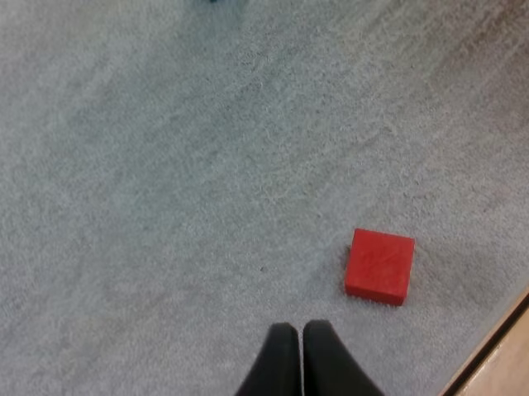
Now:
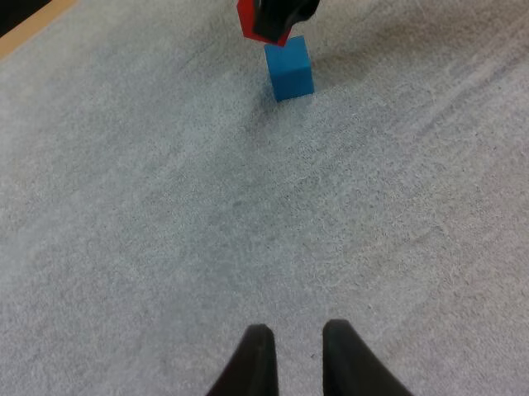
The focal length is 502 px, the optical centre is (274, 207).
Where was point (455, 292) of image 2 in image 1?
[404, 193]
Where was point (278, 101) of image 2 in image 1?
[213, 1]
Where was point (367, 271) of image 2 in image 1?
[315, 179]
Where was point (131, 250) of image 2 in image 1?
[61, 175]
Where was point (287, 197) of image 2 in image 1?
[227, 107]
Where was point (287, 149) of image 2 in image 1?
[225, 55]
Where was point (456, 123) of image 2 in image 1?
[404, 16]
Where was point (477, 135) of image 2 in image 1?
[425, 29]
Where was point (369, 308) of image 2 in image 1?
[318, 216]
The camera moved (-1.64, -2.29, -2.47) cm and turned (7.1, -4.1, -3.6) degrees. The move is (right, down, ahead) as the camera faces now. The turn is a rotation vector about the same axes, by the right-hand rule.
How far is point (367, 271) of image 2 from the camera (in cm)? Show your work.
Same point in image 1: (315, 179)
Lens distortion: small
With the camera's turn undone = (315, 179) rotated by (-7.1, 4.1, 3.6) degrees = (351, 245)
Parallax in y = 245 − 271 = -26 px
Pixels from centre = 245 − 207 = 38 px
Depth = (focal length × move down − pixels from centre × move ahead) / parallax = (502 × (-2.29) − 38 × (-2.47)) / (-26) = (-1149.58 − (-93.86)) / (-26) = -1055.72 / (-26) = 40.6 cm
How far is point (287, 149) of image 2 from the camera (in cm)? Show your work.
Same point in image 1: (225, 55)
Lens distortion: small
With the camera's turn undone = (225, 55) rotated by (-7.1, 4.1, 3.6) degrees = (269, 120)
Parallax in y = 120 − 149 = -29 px
Pixels from centre = 120 − 207 = -87 px
Depth = (focal length × move down − pixels from centre × move ahead) / parallax = (502 × (-2.29) − (-87) × (-2.47)) / (-29) = (-1149.58 − 214.89) / (-29) = -1364.47 / (-29) = 47.1 cm
